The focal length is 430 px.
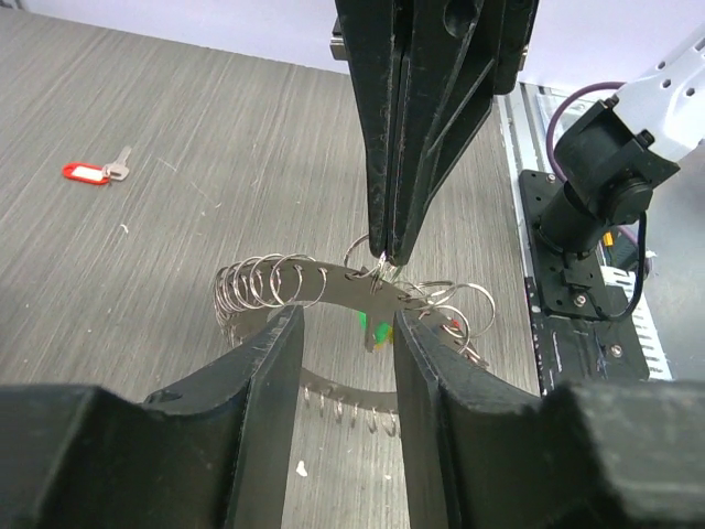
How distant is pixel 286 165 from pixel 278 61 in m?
0.214

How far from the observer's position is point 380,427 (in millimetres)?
334

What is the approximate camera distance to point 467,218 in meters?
0.478

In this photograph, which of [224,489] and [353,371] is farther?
[353,371]

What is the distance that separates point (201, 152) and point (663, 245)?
53.9 centimetres

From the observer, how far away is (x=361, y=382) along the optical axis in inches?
13.88

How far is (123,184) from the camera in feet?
1.436

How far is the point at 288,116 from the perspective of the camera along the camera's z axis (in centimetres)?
53.6

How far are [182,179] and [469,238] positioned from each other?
1.018 feet

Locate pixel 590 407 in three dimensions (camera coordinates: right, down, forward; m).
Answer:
(0.019, 0.011, 0.034)

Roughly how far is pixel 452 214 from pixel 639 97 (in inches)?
7.79

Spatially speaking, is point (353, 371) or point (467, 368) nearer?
point (467, 368)

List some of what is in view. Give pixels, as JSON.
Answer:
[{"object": "silvery coiled-wire keyring", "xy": [321, 281]}]

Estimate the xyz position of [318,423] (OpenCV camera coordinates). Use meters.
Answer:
(-0.026, 0.120, 0.330)

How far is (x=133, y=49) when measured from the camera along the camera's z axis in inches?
22.63

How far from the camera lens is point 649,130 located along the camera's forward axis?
0.328 m

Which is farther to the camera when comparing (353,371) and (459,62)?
(353,371)

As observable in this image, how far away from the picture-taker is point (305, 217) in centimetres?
44.6
